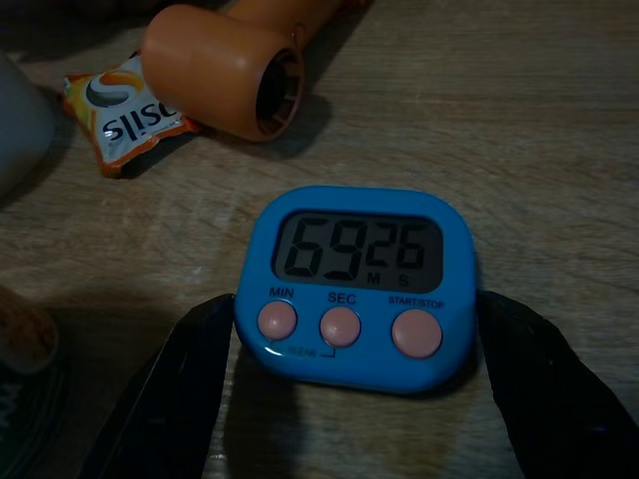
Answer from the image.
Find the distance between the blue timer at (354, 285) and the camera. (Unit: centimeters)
11.0 cm
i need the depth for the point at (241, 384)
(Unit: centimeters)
12.2 cm
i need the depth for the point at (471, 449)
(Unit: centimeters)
10.7 cm
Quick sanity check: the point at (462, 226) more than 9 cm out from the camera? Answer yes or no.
yes
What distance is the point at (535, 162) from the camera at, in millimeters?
150 mm
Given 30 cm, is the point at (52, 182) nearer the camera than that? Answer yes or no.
yes
